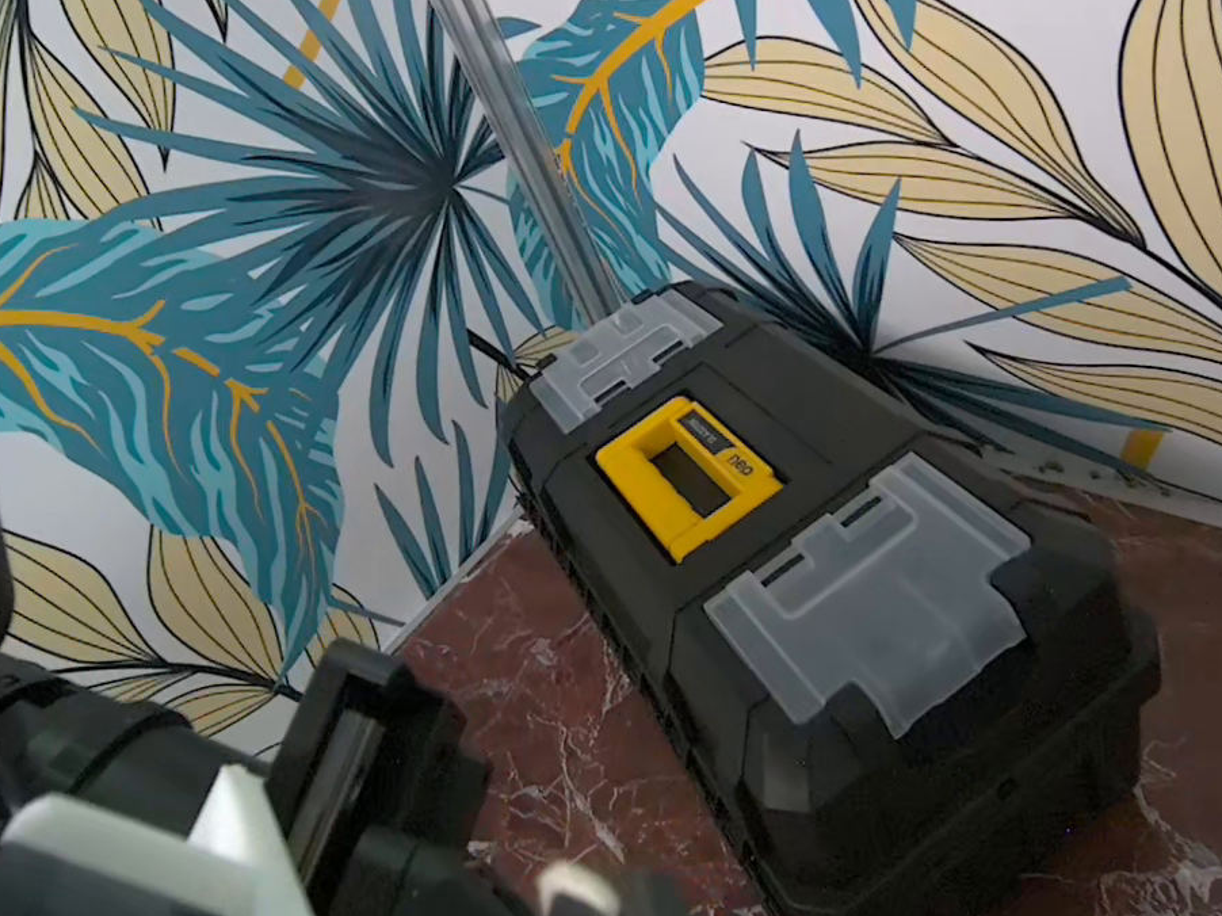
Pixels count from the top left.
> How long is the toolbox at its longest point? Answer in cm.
40.1
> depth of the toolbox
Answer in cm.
39.2
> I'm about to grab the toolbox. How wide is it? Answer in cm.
20.1
